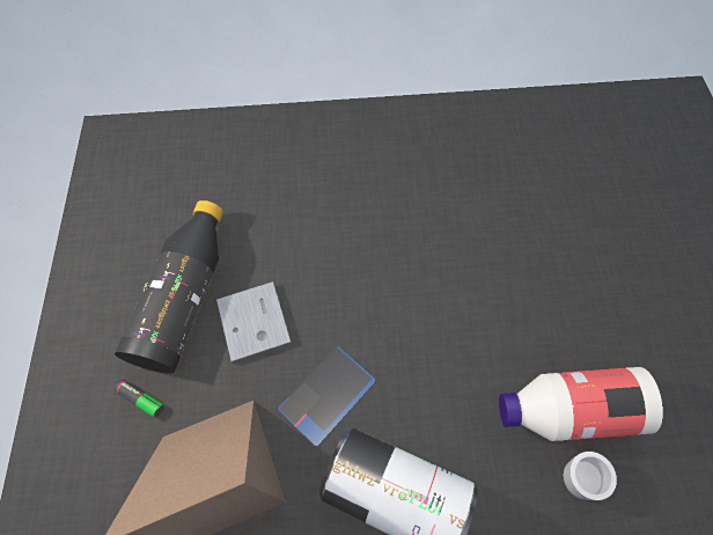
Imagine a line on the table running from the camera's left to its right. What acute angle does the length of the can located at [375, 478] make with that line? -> 25°
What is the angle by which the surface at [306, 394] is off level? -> 0°
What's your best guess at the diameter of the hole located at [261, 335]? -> 1.1 cm
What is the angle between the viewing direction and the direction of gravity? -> 27°
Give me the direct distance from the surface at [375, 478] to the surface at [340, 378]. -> 12.5 cm
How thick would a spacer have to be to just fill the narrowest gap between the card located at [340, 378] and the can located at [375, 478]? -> 2.3 cm
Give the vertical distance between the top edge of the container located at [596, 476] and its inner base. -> 2.0 cm
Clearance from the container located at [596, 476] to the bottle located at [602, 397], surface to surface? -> 1.1 cm
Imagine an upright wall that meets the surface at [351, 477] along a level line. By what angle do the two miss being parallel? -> 76°
